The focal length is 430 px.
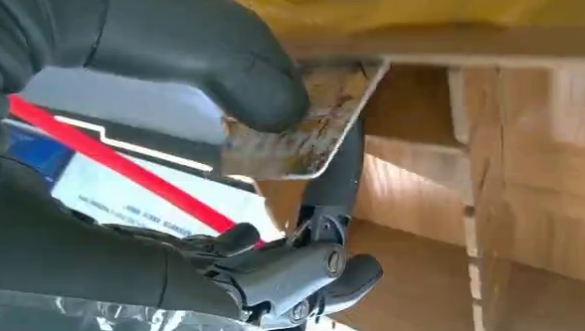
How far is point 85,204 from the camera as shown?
375.7 cm

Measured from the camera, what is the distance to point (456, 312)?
0.24 metres

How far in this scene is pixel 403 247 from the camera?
27.5cm

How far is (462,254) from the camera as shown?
256mm
